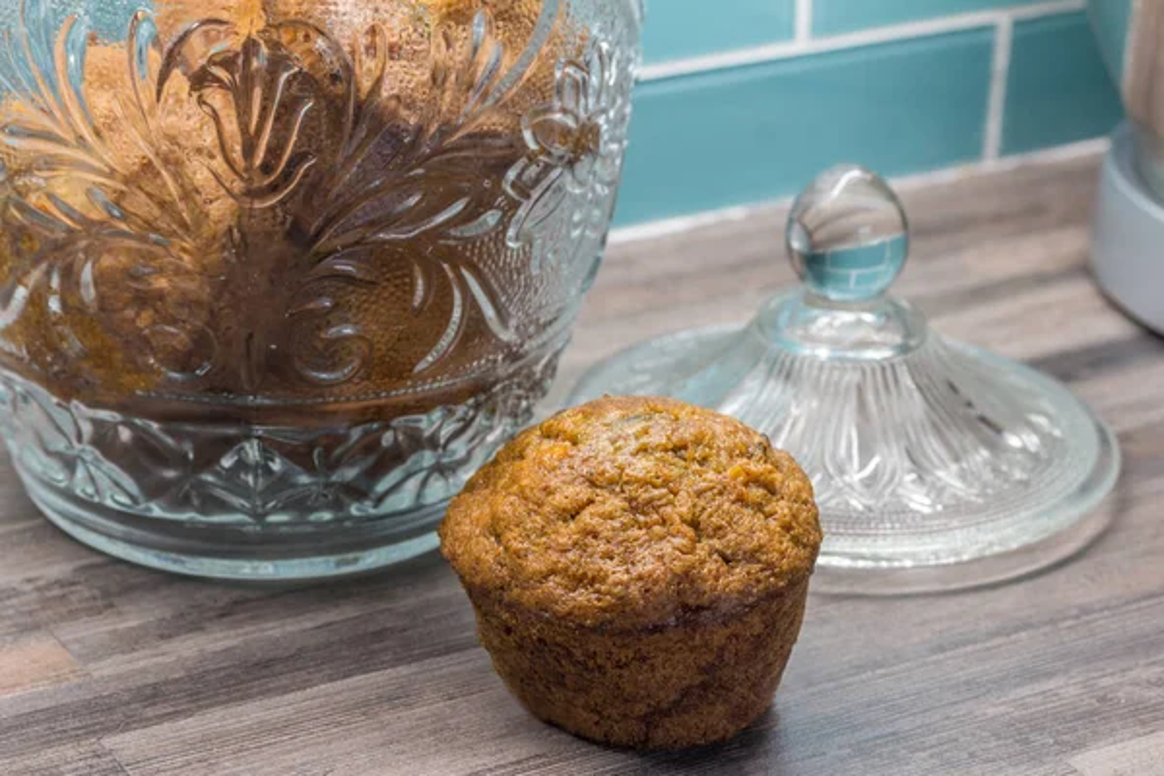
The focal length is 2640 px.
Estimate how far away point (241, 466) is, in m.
0.56
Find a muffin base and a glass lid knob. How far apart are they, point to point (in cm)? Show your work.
Muffin base: pixel (645, 670), depth ≈ 51.0 cm
Glass lid knob: pixel (848, 235), depth ≈ 60.0 cm
Difference across the image ≈ 10.2 cm
Depth difference = 60.0 - 51.0 = 9.0 cm
Total distance = sqrt(difference across the image^2 + depth difference^2) = sqrt(10.2^2 + 9.0^2) = 13.6 cm
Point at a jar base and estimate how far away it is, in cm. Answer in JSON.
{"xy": [231, 544], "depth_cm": 57.6}
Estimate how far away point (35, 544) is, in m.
0.59
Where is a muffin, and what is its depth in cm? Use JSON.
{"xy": [639, 569], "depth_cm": 50.3}
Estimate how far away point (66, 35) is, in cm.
52.7
